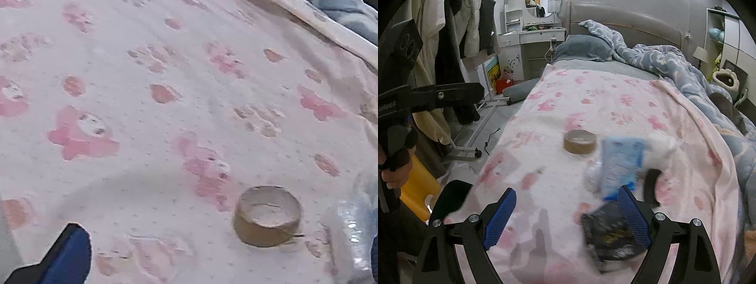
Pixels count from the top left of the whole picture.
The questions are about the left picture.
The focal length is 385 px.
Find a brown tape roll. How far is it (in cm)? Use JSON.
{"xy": [268, 214], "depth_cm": 26.1}
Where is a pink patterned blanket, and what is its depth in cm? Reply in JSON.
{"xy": [132, 111], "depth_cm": 33.2}
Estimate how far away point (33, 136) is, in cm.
28.0
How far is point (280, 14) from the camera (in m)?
0.588
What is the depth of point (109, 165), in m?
0.276
